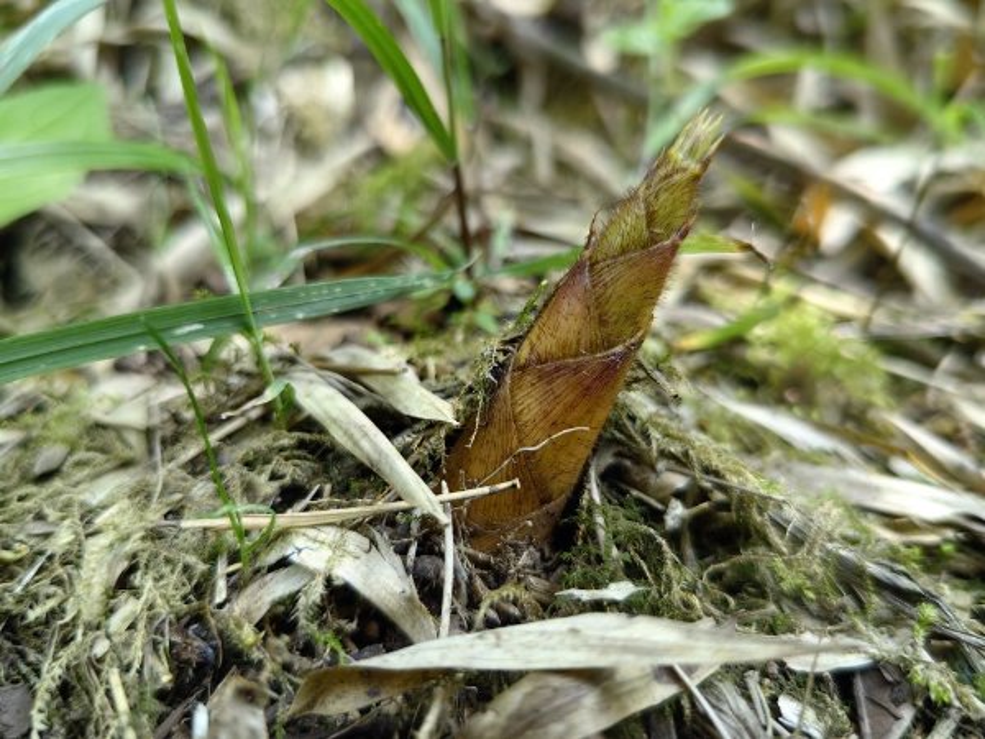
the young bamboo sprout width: 0.8 in
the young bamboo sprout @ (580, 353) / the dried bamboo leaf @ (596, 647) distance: 2.2 in
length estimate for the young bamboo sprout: 3.7 in
